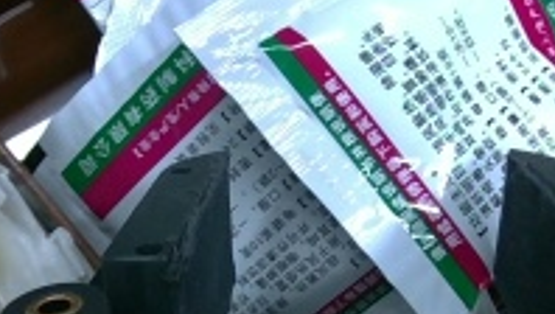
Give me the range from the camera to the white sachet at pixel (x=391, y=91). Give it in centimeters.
~11 cm

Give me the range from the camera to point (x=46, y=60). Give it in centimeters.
~16 cm

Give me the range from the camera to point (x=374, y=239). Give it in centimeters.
~10 cm

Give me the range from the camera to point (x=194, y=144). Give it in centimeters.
~12 cm

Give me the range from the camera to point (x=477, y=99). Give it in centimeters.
~11 cm

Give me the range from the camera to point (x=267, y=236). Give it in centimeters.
~12 cm

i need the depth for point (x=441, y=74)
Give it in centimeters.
~11 cm

